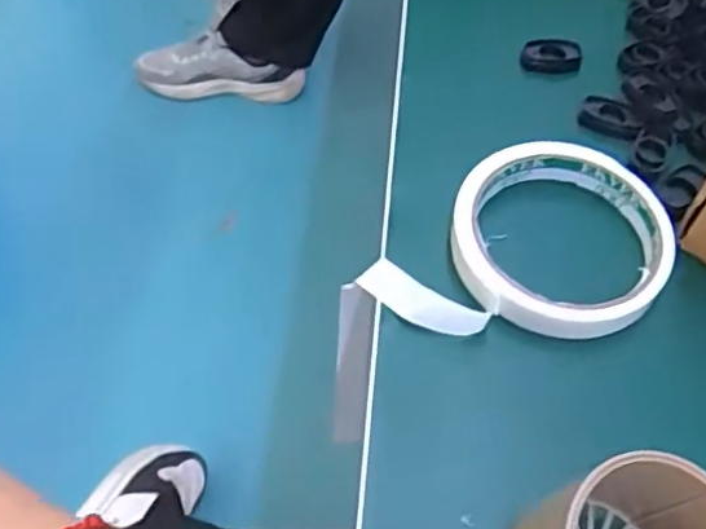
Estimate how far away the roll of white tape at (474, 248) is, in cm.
31.5
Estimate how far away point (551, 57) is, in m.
0.398
